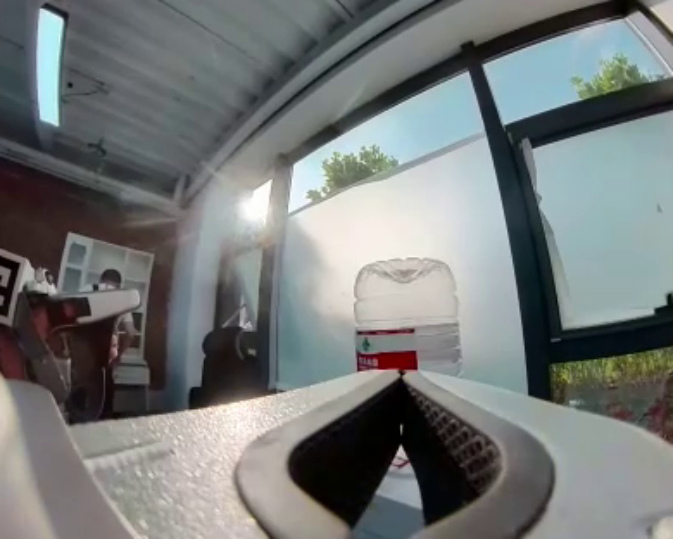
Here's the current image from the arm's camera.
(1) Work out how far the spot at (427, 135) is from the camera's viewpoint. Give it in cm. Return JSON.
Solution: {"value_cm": 118.7}
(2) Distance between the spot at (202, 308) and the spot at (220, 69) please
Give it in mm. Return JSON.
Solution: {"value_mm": 2062}
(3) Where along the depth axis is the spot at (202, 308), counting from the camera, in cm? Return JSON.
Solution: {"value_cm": 255.4}
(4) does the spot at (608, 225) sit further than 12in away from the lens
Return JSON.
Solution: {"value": true}
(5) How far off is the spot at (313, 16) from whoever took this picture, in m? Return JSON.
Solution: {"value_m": 1.211}
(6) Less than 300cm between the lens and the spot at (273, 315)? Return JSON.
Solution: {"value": true}
